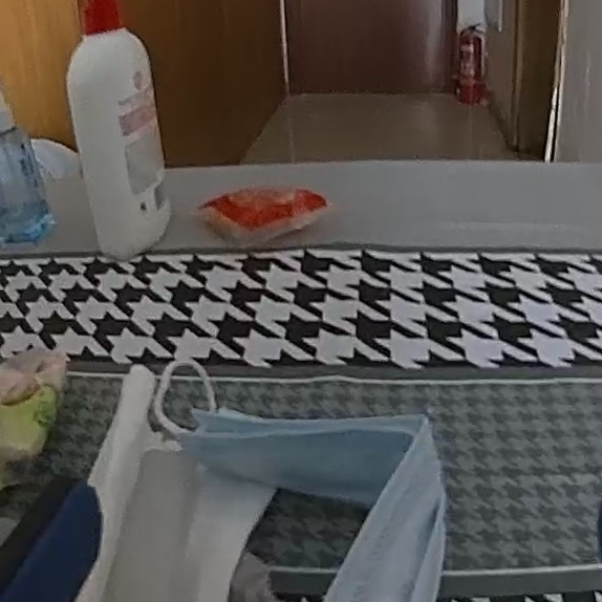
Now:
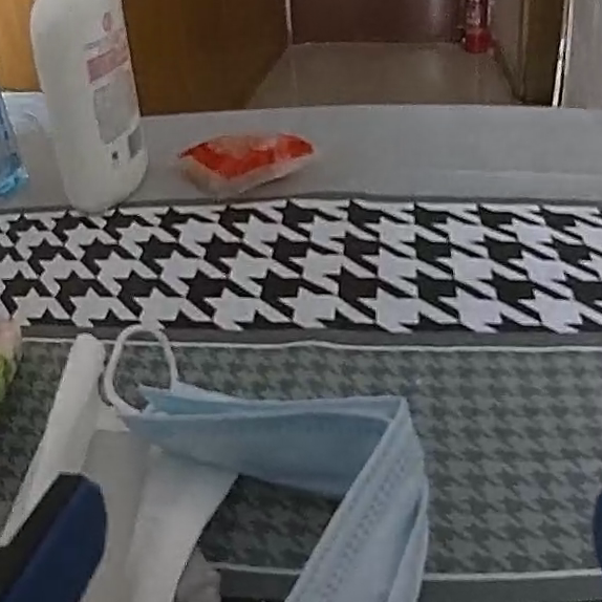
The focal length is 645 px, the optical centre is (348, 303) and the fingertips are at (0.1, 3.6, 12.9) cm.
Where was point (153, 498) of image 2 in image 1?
[204, 509]
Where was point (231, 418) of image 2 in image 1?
[273, 436]
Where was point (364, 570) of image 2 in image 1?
[392, 565]
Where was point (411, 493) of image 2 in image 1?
[431, 501]
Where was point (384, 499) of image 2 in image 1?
[408, 505]
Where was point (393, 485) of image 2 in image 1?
[416, 492]
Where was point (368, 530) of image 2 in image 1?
[394, 531]
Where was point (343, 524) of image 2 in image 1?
[373, 527]
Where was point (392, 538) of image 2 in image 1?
[415, 539]
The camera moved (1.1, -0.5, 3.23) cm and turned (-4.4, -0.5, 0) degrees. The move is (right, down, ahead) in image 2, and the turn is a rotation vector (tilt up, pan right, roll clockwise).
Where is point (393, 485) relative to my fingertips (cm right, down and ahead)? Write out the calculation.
Match in image 1: (416, 492)
Lens distortion: small
With the camera's turn undone = (416, 492) rotated by (4.4, 0.5, 0) degrees = (420, 439)
Disparity in y = 439 - 485 = -46 px
Pixels from centre = 439 - 303 = 136 px
Depth = (focal length * move down - pixels from centre * move ahead) / disparity = (645 * (-0.5) - 136 * 3.23) / (-46) = (-322.5 - 439.28) / (-46) = -761.78 / (-46) = 16.6 cm
Right of the camera: about 1.2 cm
Down from the camera: about 4.8 cm
Offset = (right, down, depth) - fingertips = (1.2, 4.8, 16.6) - (0.1, 3.6, 12.9) = (1.1, 1.2, 3.7) cm
Between the fingers? no
